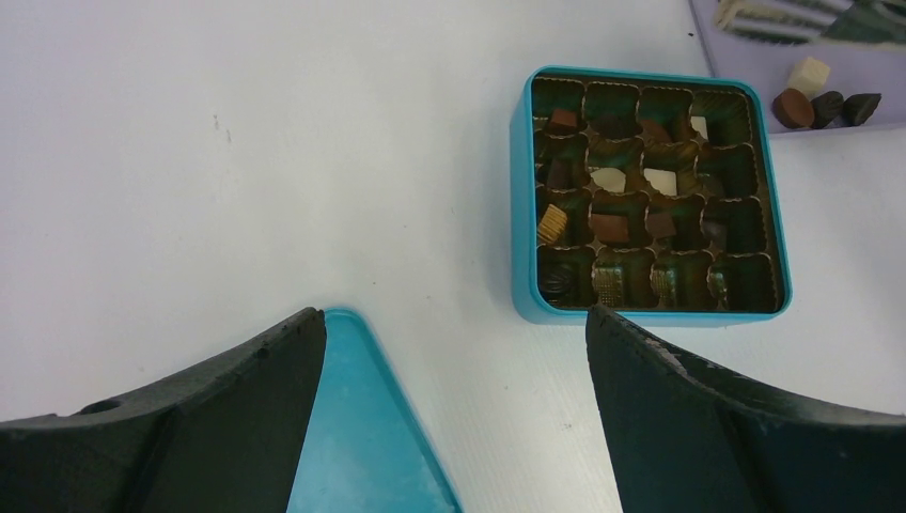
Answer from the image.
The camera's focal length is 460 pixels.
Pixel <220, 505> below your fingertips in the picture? yes
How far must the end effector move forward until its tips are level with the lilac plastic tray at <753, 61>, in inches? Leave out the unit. 12.8
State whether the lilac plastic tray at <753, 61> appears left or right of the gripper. right
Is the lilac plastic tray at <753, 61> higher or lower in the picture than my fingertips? higher
